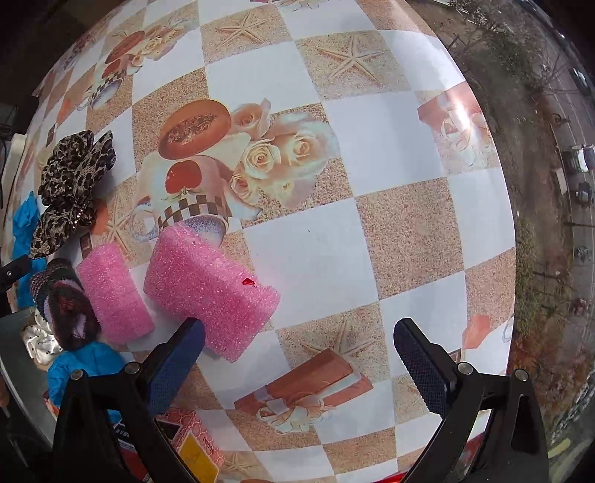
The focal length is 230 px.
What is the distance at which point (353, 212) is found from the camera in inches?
5.91

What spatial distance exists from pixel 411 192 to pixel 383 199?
0.076 feet

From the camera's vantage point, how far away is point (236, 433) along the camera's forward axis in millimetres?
176

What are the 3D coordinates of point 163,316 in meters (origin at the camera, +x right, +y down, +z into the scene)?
(-0.110, 0.051, 0.157)

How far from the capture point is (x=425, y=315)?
0.16m

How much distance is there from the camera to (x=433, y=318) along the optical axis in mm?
158

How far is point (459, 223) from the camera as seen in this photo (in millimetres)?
148

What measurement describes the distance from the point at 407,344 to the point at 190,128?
19.8 cm

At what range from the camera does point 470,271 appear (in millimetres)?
152

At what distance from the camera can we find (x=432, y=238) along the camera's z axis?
15.1 centimetres

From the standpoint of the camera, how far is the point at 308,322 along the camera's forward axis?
16.0 cm

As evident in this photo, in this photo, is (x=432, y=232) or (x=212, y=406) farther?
(x=212, y=406)

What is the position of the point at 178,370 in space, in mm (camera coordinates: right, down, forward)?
(-52, 50, 79)

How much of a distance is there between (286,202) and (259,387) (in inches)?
5.93

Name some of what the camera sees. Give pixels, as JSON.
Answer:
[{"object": "leopard scrunchie", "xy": [71, 186]}]

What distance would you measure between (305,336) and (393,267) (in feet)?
0.27

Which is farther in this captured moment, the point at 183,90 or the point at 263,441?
the point at 263,441
